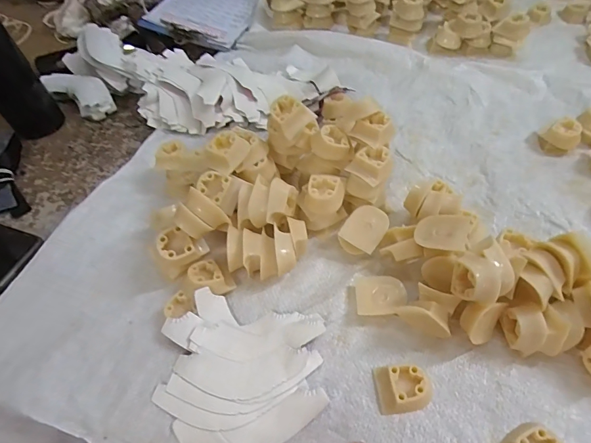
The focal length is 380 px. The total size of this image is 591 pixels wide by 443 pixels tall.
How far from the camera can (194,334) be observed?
34.2 cm

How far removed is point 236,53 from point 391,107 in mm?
264

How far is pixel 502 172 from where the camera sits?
441mm

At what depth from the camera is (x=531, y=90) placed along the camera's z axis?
53.5 cm

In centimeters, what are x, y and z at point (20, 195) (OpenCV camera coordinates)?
(-33.0, -3.0, 48.1)

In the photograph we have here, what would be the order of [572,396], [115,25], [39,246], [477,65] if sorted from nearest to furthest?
[572,396] → [39,246] → [477,65] → [115,25]

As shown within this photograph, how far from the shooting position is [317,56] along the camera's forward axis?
612mm

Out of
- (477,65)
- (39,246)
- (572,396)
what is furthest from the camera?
(477,65)

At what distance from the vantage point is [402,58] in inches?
22.62

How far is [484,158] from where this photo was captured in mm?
458

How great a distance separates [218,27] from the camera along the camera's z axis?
0.662 metres

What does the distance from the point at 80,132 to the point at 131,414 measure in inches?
15.97

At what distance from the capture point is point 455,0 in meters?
0.611

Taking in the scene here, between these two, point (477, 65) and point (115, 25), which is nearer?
point (477, 65)

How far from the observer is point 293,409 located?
305mm

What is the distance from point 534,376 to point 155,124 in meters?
0.525

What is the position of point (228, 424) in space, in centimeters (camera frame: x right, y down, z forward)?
(-5.3, 16.3, 30.1)

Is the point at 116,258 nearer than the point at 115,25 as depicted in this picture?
Yes

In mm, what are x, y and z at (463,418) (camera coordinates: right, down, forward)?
(138, 161, 296)

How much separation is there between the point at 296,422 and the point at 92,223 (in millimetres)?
298

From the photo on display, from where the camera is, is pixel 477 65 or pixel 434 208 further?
pixel 477 65

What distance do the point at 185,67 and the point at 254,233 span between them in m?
0.329

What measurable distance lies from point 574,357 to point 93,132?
2.045 ft
